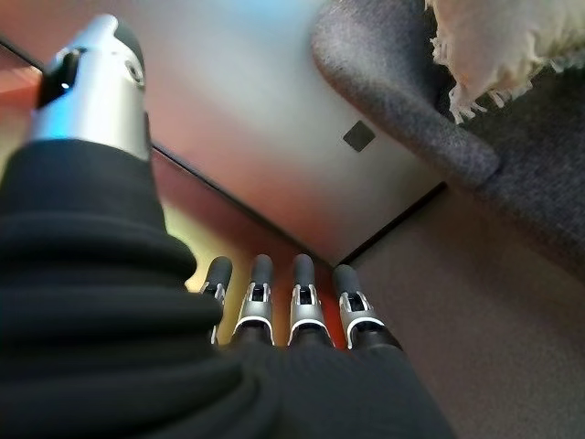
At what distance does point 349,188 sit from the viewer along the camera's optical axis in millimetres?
1096

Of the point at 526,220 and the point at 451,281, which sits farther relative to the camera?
the point at 451,281

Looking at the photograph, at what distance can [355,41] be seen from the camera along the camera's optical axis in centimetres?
65.5

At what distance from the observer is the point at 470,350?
0.706 metres

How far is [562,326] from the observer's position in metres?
0.607

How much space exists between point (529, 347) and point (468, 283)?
0.678 ft

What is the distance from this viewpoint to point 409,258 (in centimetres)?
102.2

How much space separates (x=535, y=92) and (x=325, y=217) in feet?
2.396

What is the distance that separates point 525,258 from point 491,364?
0.283 m

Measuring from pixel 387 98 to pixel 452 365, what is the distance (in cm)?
65.8

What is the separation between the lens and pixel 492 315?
718 millimetres

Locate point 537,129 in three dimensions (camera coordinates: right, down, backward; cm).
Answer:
(43.1, -12.0, -48.0)

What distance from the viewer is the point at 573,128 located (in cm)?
43.6

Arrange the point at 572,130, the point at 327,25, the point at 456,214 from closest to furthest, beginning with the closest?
the point at 572,130, the point at 327,25, the point at 456,214

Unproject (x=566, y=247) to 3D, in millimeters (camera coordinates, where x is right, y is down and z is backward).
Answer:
(413, 62, -413)

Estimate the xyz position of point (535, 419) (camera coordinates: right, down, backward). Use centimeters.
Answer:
(49.5, 40.8, -55.0)

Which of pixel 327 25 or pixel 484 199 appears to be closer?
pixel 484 199

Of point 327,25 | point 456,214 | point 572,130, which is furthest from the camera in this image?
point 456,214

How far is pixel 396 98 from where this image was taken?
0.521 m

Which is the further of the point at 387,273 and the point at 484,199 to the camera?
the point at 387,273

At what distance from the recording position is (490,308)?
731mm

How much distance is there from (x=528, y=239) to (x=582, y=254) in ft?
0.215

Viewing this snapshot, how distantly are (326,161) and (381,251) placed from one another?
16.98 inches
